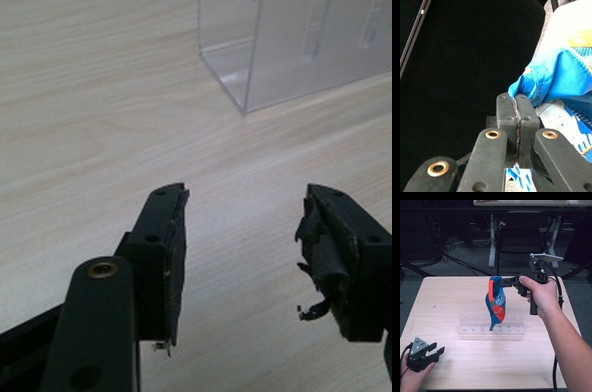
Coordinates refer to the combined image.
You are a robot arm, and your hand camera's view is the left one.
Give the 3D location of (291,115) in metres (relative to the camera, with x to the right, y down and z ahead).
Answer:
(0.056, -0.047, 0.203)

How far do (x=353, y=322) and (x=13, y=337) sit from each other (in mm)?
68

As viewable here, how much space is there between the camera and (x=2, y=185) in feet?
0.574

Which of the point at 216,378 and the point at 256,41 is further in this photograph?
the point at 256,41

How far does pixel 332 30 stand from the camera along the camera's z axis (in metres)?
0.175

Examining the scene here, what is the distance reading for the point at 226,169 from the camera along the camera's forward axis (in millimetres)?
181

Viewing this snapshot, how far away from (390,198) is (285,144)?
60mm

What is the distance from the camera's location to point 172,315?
0.262 feet

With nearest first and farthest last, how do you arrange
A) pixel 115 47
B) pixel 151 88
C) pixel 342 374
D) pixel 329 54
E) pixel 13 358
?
pixel 13 358, pixel 342 374, pixel 329 54, pixel 151 88, pixel 115 47

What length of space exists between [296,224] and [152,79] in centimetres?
12.7

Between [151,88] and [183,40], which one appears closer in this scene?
[151,88]

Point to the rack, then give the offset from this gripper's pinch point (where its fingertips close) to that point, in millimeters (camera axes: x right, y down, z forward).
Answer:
(325, 49), offset (53, -85, 72)

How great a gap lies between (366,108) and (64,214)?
17.8cm

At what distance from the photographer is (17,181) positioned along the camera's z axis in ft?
0.578

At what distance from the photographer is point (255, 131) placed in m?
0.196

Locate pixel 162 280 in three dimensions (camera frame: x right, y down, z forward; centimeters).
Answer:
(-0.7, 1.8, 7.6)

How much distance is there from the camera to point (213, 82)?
219mm

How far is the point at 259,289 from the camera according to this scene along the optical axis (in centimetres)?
14.5
